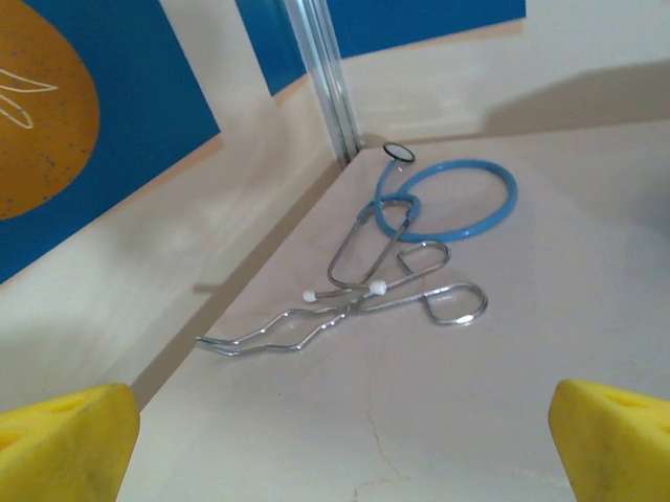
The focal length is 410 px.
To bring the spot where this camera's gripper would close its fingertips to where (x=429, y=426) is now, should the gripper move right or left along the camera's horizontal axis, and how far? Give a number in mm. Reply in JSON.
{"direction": "right", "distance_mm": 55}

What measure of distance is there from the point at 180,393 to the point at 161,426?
28 mm

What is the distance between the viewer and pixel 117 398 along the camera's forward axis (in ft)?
0.288

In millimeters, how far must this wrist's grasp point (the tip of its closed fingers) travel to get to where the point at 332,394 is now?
203

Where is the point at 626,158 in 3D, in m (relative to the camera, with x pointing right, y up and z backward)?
(0.295, 0.093, -0.412)

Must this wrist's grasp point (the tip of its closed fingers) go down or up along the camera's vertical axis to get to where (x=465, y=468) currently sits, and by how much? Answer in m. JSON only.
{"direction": "down", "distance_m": 0.083}

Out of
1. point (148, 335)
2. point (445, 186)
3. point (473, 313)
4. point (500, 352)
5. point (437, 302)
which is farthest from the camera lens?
point (445, 186)

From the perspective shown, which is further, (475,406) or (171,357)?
(171,357)

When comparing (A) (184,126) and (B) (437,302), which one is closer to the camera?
(B) (437,302)

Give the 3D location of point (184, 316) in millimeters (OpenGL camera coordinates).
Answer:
(-156, -68, -425)

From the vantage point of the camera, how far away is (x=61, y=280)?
12.54 inches

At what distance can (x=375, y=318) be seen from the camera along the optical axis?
334 millimetres

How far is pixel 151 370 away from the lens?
0.390m

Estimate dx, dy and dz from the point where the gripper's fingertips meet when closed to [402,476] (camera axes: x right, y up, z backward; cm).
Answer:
(3.6, -9.1, -13.3)

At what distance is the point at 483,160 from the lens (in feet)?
1.579

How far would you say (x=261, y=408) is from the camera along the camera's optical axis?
29.3 cm

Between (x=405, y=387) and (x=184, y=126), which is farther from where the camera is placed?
(x=184, y=126)

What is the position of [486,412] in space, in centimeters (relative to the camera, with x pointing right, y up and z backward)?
(8.9, -9.6, -24.2)

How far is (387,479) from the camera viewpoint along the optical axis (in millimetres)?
227

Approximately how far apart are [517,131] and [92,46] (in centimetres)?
50.0

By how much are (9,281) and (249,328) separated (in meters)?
0.179

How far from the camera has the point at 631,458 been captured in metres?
0.069

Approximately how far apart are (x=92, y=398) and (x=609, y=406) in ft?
0.327

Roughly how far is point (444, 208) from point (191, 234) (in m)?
0.267

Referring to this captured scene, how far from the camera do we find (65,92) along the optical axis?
314 millimetres

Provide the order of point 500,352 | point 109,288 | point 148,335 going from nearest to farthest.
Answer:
point 500,352 < point 109,288 < point 148,335

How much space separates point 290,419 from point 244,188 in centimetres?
29.6
